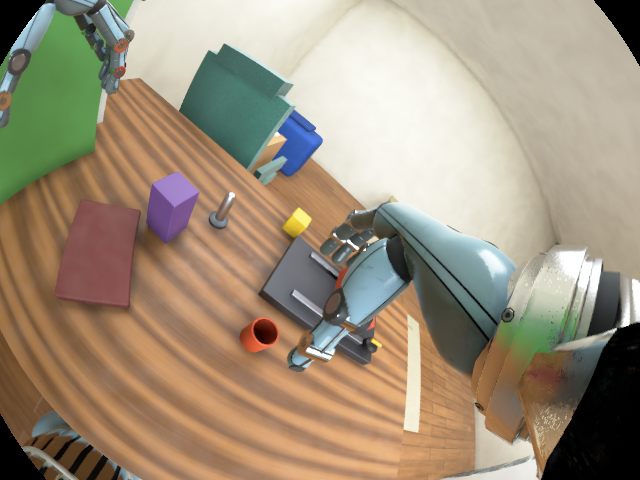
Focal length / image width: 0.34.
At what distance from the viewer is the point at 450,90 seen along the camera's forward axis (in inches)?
80.07

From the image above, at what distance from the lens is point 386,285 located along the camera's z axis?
10.2cm

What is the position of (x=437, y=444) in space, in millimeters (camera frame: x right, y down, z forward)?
(1166, 2029, 1265)

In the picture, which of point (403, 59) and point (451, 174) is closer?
point (403, 59)

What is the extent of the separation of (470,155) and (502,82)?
118.2cm

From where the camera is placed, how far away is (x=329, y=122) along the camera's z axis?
2.724m

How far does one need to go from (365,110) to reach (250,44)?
169.7 cm

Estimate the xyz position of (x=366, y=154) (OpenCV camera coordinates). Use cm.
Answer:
(64.6, -118.8, 284.4)

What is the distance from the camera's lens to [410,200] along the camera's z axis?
3022 millimetres

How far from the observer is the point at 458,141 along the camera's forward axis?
2.367 metres

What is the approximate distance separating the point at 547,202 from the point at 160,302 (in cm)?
451.5

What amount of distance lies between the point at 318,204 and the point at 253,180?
70.52 inches

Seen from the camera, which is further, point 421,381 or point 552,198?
point 552,198

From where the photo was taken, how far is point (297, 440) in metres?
0.258

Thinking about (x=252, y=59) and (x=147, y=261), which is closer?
(x=147, y=261)

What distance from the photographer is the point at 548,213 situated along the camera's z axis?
7.546ft

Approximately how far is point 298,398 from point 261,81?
0.803 m

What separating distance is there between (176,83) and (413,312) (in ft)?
10.773

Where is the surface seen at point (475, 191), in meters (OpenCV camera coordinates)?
(2.311, -0.721, 2.638)

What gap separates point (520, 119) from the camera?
1601mm

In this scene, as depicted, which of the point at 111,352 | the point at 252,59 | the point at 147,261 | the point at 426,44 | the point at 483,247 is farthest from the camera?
the point at 426,44

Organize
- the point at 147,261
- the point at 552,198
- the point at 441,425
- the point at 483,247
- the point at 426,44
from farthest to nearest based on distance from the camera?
1. the point at 552,198
2. the point at 426,44
3. the point at 441,425
4. the point at 147,261
5. the point at 483,247

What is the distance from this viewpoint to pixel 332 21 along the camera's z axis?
71.27 inches
